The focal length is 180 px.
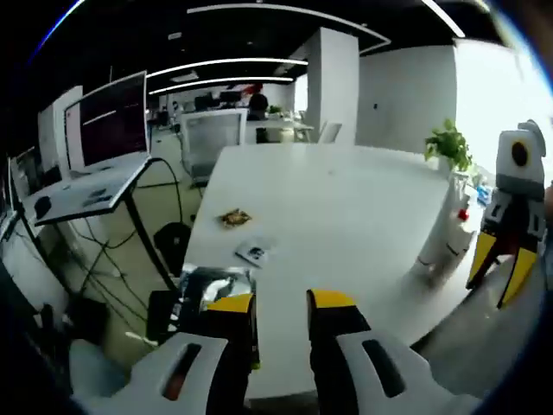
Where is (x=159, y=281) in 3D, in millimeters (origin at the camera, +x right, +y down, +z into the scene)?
(-861, 527, 1023)

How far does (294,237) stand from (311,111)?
10.108 feet

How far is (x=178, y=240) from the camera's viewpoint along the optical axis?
1105 millimetres

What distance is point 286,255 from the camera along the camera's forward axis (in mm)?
302

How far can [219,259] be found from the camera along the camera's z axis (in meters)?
0.286

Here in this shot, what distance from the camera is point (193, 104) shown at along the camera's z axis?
407.1 centimetres

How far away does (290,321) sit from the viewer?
19.8 centimetres

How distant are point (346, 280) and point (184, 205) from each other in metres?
2.006

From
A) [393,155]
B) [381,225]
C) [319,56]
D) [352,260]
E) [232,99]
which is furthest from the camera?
[232,99]

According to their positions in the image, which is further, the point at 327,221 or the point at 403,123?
the point at 403,123

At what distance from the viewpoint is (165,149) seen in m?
2.085

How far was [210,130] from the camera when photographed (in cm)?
106.7

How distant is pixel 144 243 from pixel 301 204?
0.639m

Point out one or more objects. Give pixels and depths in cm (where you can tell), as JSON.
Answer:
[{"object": "white table", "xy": [346, 207], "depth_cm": 44.1}, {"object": "potted plant", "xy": [449, 147]}, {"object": "brown wrapper", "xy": [235, 218], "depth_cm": 39.0}, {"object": "small packet", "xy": [253, 252], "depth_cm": 30.4}]

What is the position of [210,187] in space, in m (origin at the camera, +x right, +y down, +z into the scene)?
(-0.216, -0.062, 0.537)

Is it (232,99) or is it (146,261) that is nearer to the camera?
(146,261)

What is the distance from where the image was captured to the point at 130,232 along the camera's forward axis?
1422 mm

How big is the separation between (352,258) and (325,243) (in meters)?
0.058
